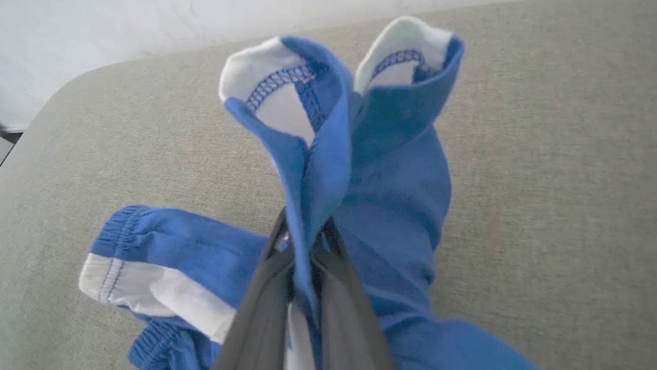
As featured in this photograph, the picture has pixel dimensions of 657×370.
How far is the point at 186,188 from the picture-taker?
25.6 cm

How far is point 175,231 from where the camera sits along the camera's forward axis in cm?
15.5

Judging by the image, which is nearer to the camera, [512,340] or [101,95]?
[512,340]

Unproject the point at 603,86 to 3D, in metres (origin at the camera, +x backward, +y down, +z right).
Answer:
(-0.208, -0.067, 0.188)

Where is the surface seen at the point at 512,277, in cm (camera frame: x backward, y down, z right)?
(-16.8, 4.9, 9.8)

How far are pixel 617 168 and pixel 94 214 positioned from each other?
41.6 centimetres

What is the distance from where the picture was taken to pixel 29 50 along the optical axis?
0.683 metres

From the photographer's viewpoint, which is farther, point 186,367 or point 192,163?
point 192,163

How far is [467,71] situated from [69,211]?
1.333ft

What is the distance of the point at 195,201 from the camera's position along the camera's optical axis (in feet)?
0.808

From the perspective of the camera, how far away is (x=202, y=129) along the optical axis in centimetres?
29.0

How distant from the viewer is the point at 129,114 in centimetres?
35.2

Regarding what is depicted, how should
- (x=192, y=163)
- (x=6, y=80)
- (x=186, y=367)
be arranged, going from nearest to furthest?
(x=186, y=367)
(x=192, y=163)
(x=6, y=80)

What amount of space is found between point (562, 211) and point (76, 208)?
0.414 m

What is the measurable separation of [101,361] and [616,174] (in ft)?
1.218

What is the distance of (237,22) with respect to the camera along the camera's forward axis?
49.3 centimetres

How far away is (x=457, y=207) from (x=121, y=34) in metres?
0.721

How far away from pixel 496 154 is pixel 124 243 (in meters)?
0.230

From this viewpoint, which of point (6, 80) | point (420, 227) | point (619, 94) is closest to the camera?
point (420, 227)

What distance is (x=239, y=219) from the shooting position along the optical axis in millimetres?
226

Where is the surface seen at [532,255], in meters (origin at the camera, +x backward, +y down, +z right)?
(-0.170, 0.038, 0.110)

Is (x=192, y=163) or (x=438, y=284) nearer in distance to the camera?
(x=438, y=284)

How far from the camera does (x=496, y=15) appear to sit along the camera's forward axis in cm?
27.2
